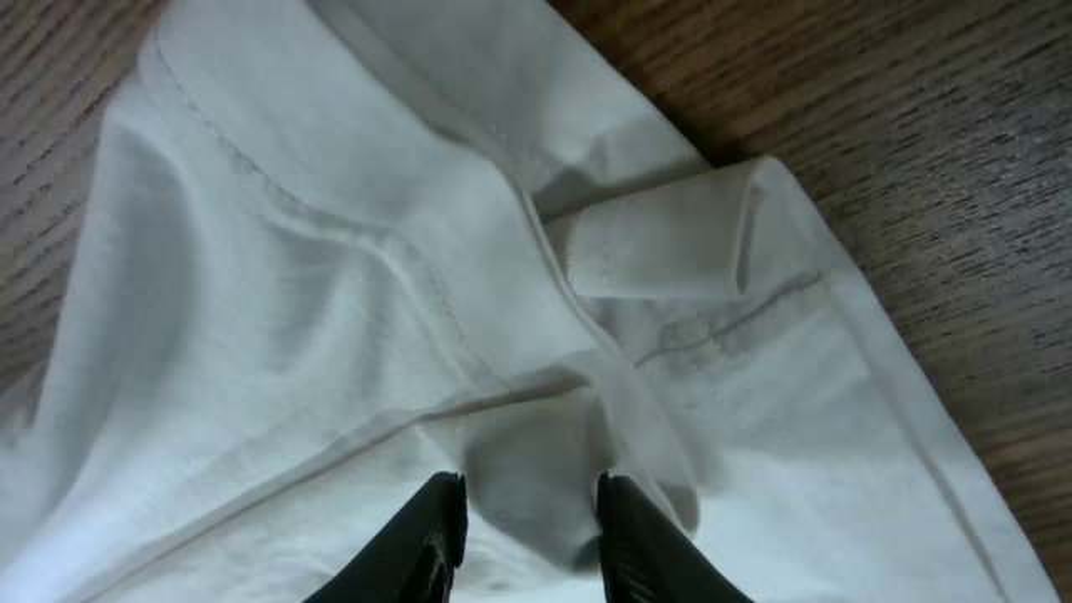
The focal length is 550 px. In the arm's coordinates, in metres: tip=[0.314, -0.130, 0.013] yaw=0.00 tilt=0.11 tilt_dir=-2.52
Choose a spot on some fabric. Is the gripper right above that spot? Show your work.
Fabric: pixel (429, 270)
Where the gripper would land: (538, 430)
Error right in the image ≈ -0.021 m
Error up in the image ≈ 0.032 m
Image right, in the arm's axes = (cos(yaw), sin(yaw)) = (cos(0.00), sin(0.00)) = (1.000, 0.000)
Image up, in the arm's axes = (-sin(yaw), cos(yaw)) = (0.000, 1.000)
Move = error right × image right + error up × image up = -0.021 × (1.000, 0.000) + 0.032 × (0.000, 1.000) = (-0.021, 0.032) m
New position = tip + move = (0.314, -0.130) + (-0.021, 0.032) = (0.293, -0.098) m
Distance to move = √((-0.021)² + 0.032²) = 0.038 m
Lined up (within 0.02 m)? 0.038 ≥ 0.02, so no
